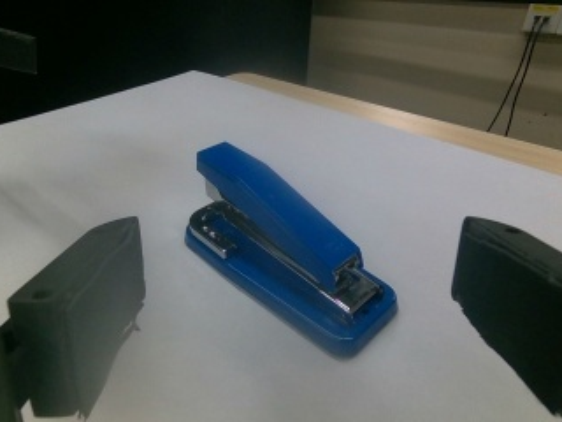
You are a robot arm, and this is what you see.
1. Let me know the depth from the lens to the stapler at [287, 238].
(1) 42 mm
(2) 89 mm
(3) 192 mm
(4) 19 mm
3
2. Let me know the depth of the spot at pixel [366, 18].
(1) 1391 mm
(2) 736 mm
1
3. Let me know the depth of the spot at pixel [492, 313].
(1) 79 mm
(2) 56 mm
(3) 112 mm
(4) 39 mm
1
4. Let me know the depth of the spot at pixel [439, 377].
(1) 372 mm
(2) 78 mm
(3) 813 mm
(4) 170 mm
4
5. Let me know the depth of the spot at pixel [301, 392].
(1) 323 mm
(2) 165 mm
2
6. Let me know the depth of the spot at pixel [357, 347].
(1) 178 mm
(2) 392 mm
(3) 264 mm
1
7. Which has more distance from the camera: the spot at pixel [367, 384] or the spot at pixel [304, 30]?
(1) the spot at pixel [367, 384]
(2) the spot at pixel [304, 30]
2
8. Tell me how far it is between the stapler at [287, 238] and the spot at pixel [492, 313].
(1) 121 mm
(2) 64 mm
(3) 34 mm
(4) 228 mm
1
